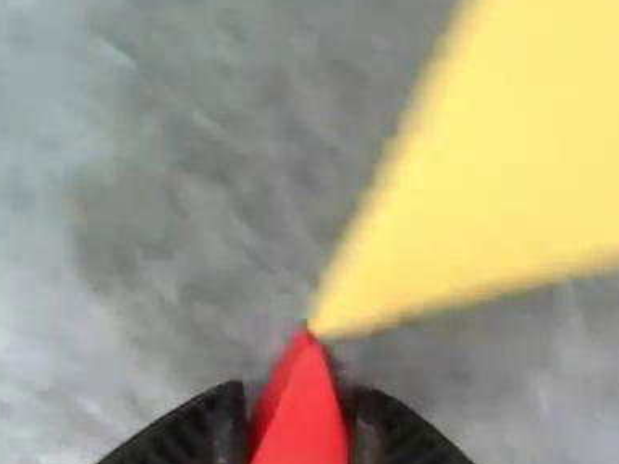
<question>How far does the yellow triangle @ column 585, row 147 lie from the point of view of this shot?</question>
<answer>10.6 centimetres</answer>
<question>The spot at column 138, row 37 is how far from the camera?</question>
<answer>10.9 centimetres</answer>
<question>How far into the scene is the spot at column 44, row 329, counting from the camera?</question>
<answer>12.8 centimetres</answer>
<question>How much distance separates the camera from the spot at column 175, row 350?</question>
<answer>12.5 centimetres</answer>
